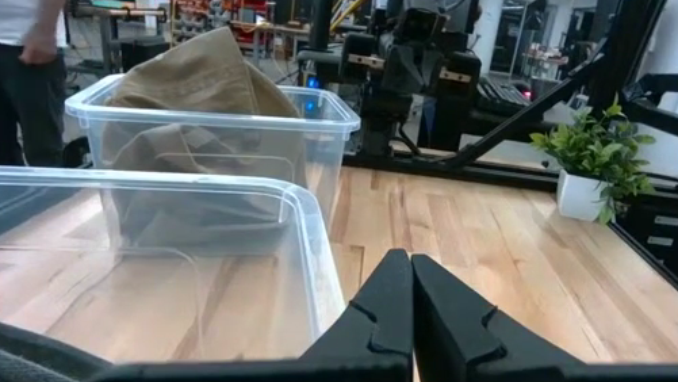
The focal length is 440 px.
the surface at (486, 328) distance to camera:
66 mm.
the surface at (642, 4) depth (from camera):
653 mm.
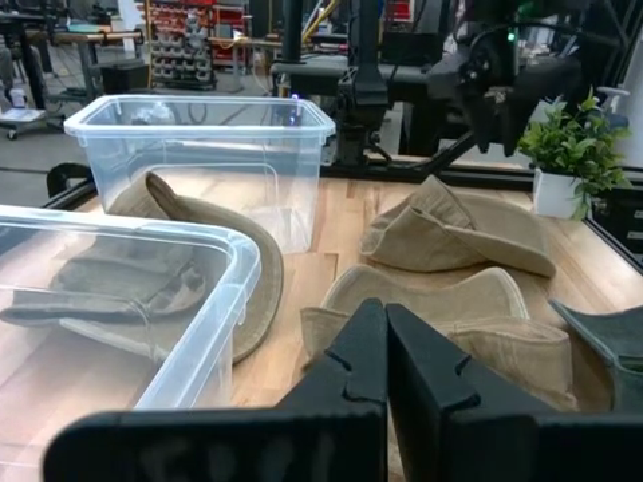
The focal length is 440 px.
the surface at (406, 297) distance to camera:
419 mm.
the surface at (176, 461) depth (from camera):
37 mm.
